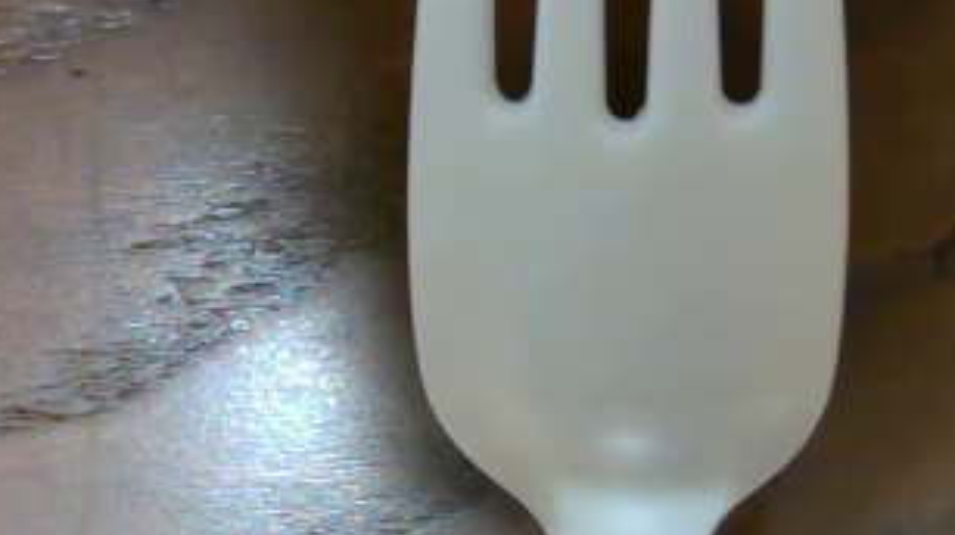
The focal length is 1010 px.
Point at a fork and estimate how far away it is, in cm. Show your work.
Position in the image: (623, 244)
Edges: (433, 401), (822, 401)
Size in pixels = 822 - 433 = 389 px
Actual size ≈ 2.5 cm
Depth = focal length × actual size / size in pixels = 1010 × 2.5 / 389 = 6.5 cm
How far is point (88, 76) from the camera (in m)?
0.062
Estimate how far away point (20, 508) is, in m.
0.082
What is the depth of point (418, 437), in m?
0.077
